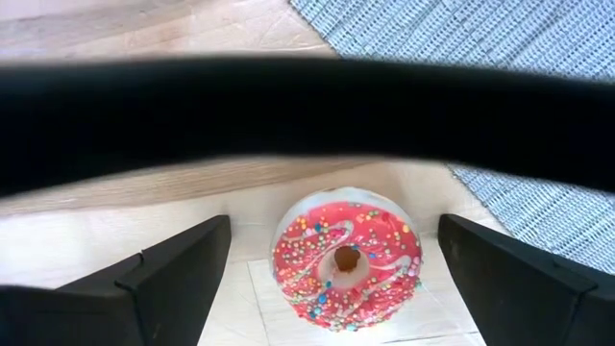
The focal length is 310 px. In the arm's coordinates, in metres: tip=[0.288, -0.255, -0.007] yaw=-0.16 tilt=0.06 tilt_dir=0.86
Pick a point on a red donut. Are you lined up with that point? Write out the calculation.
Red donut: pixel (346, 259)
Spot straight below the gripper: (338, 229)
Error right in the picture ≈ 0.003 m
Error up in the picture ≈ -0.010 m
Picture right, in the arm's axes = (cos(yaw), sin(yaw)) = (cos(-0.16), sin(-0.16)) = (0.987, -0.159)
Picture up, in the arm's axes = (-sin(yaw), cos(yaw)) = (0.159, 0.987)
Move = error right × picture right + error up × picture up = 0.003 × (0.987, -0.159) + (-0.010) × (0.159, 0.987) = (0.001, -0.010) m
New position = tip + move = (0.288, -0.255) + (0.001, -0.010) = (0.289, -0.265) m
Distance to move = √(0.001² + (-0.010)²) = 0.010 m
Lined up (within 0.02 m)? 0.010 < 0.02, so yes
